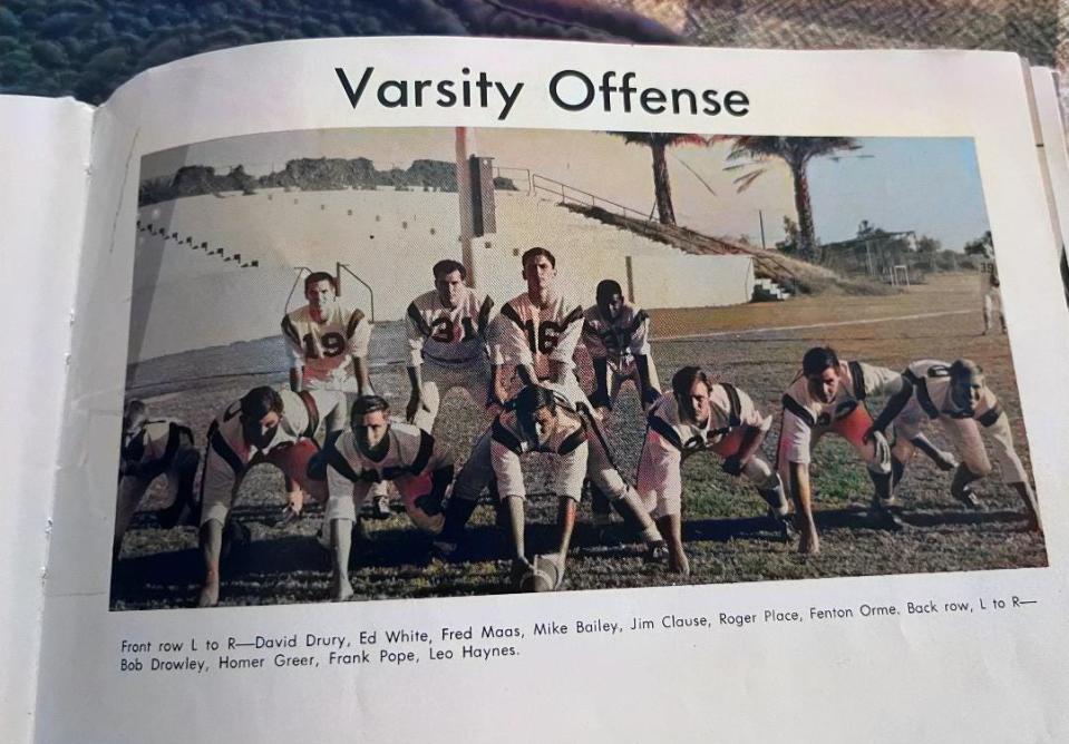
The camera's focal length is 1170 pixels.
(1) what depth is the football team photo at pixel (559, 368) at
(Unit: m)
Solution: roughly 0.260 m
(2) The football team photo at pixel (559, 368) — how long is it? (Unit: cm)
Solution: roughly 19.5 cm
